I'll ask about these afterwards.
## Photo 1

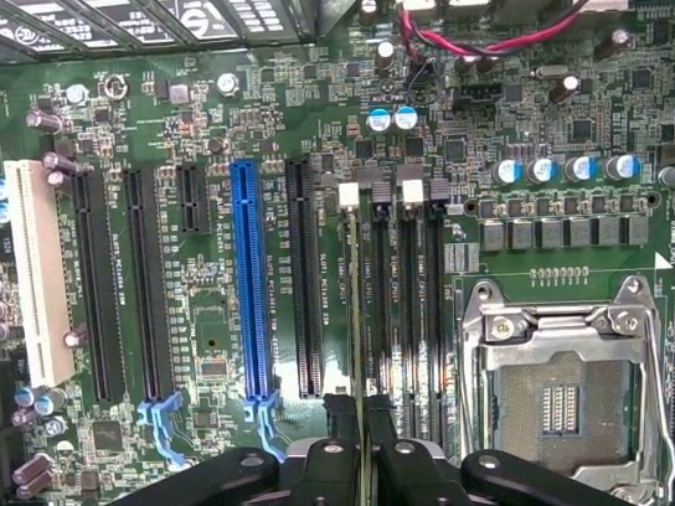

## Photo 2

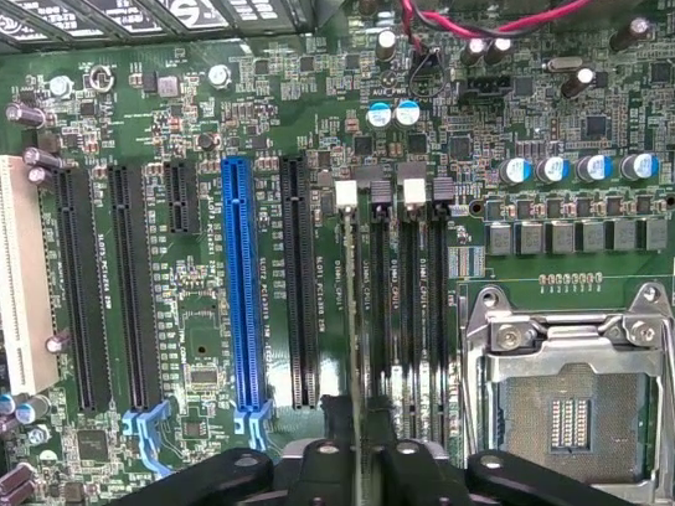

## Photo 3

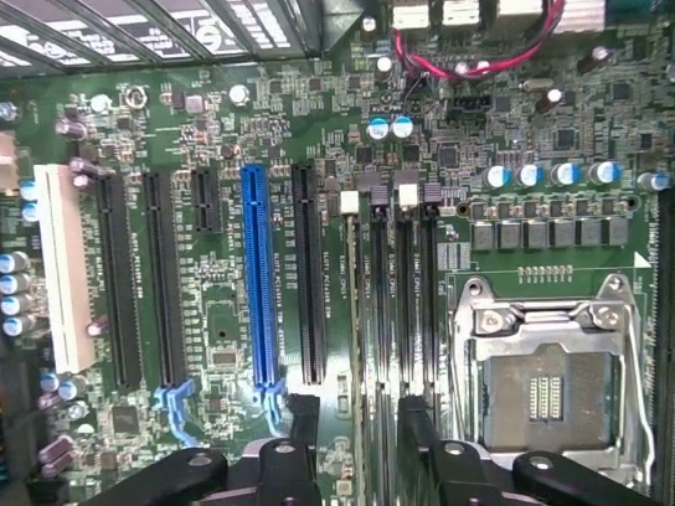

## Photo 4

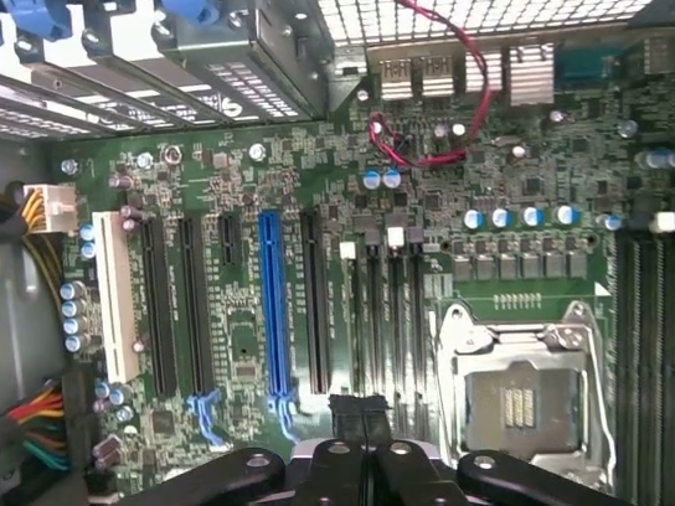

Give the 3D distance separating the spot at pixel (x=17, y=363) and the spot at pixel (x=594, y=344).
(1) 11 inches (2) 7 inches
(1) 11 inches
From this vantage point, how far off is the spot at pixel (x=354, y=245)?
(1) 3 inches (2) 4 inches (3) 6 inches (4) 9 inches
(4) 9 inches
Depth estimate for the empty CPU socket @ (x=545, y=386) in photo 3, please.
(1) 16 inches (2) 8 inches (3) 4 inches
(2) 8 inches
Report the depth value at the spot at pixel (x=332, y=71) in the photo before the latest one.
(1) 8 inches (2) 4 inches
(1) 8 inches
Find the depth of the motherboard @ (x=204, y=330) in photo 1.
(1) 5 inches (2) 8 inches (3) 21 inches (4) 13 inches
(2) 8 inches
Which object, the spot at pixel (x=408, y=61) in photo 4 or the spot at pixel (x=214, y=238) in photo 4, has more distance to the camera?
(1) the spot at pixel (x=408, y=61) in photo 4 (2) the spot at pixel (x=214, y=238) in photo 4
(2) the spot at pixel (x=214, y=238) in photo 4
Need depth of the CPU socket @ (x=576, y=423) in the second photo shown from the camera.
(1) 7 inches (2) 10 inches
(1) 7 inches
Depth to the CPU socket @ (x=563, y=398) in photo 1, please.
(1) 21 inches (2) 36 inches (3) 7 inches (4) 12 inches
(3) 7 inches
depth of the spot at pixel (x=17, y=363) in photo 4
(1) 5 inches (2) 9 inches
(2) 9 inches
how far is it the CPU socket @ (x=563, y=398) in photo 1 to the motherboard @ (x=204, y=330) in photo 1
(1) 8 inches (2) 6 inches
(2) 6 inches
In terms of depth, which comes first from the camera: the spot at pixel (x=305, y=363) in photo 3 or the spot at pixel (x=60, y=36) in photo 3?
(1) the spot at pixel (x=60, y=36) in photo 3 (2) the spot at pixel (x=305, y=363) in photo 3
(1) the spot at pixel (x=60, y=36) in photo 3
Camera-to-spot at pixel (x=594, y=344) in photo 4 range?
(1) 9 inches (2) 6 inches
(1) 9 inches
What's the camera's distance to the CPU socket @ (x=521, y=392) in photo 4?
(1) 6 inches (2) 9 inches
(2) 9 inches
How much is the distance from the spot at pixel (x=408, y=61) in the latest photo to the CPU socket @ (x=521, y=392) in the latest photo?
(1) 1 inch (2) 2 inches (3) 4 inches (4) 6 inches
(4) 6 inches
